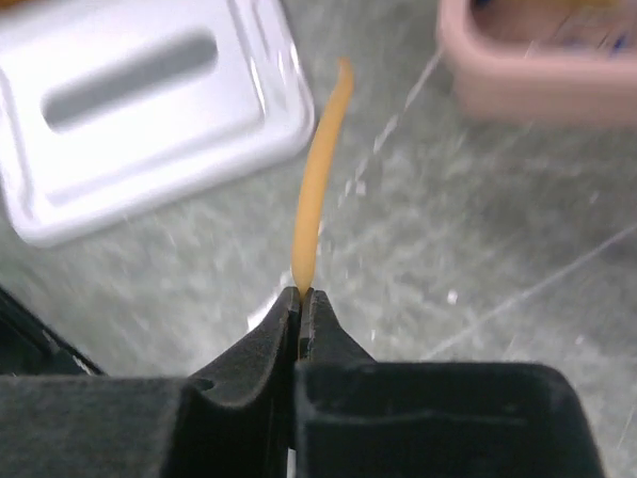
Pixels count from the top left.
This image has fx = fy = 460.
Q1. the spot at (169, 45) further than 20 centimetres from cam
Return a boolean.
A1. True

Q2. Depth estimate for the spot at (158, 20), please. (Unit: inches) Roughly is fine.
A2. That's 16 inches.

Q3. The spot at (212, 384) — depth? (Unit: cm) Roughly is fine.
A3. Maybe 7 centimetres.

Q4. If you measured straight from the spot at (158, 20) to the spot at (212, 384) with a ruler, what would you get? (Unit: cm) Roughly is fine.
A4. It's about 41 centimetres.

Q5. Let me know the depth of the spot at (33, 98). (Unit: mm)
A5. 419 millimetres, roughly.

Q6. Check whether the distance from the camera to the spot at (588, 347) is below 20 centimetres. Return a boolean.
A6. False

